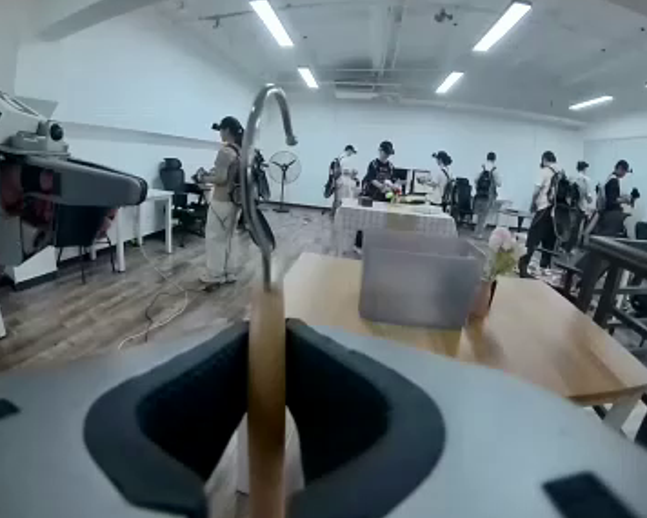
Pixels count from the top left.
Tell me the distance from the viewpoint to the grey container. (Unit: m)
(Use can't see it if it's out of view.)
About 0.80 metres from the camera.
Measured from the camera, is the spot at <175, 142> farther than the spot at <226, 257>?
yes
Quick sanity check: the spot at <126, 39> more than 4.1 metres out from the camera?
no
